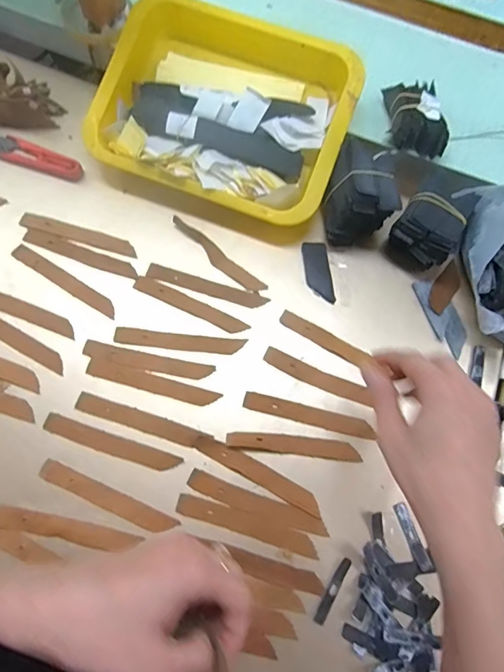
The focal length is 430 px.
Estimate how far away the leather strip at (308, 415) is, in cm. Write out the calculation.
Edges: (243, 400), (375, 433)
Real span: about 12.6 cm
Apparent span = sqrt((375 - 243)^2 + (433 - 400)^2) = 136 px
Depth = focal length * real span / apparent span = 430 * 12.6 / 136 = 39.8 cm
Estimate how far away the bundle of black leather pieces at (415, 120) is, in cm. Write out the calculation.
Edges: (416, 82), (429, 159)
Real span: about 8.5 cm
Apparent span = sqrt((429 - 416)^2 + (159 - 82)^2) = 78 px
Depth = focal length * real span / apparent span = 430 * 8.5 / 78 = 46.9 cm
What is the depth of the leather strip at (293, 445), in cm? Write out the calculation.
Edges: (226, 438), (358, 453)
Real span: about 12.0 cm
Apparent span = sqrt((358 - 226)^2 + (453 - 438)^2) = 133 px
Depth = focal length * real span / apparent span = 430 * 12.0 / 133 = 38.8 cm
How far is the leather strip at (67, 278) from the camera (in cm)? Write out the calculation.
Edges: (15, 248), (114, 313)
Real span: about 11.9 cm
Apparent span = sqrt((114 - 15)^2 + (313 - 248)^2) = 118 px
Depth = focal length * real span / apparent span = 430 * 11.9 / 118 = 43.4 cm
